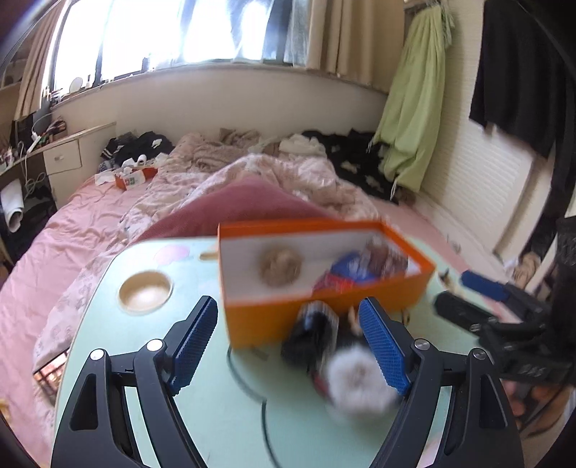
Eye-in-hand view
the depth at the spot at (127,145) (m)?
0.971
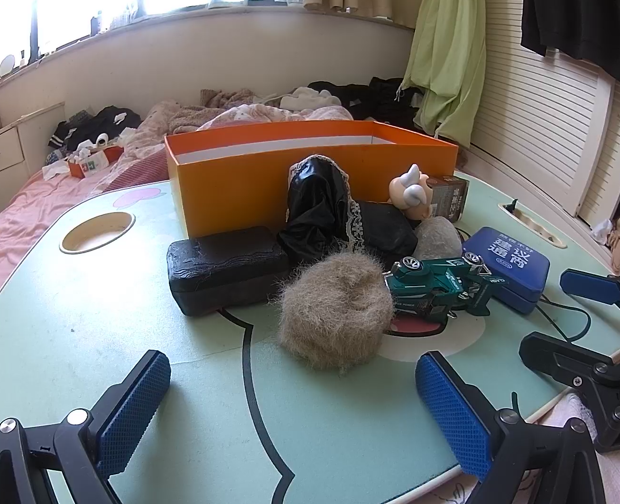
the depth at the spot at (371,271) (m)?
0.123
